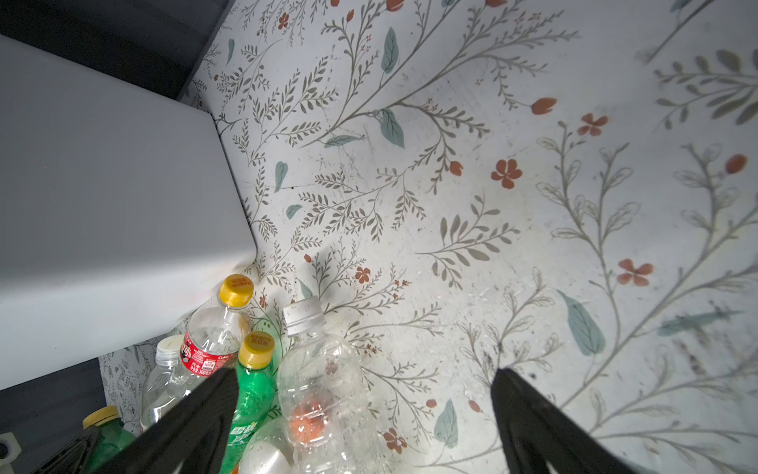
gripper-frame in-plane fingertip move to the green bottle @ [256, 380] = left: 103 millimetres / down: 150 millimetres
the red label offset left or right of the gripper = left: 161 millimetres
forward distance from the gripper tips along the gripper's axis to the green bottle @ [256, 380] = 108 millimetres
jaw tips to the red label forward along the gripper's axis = 122 millimetres
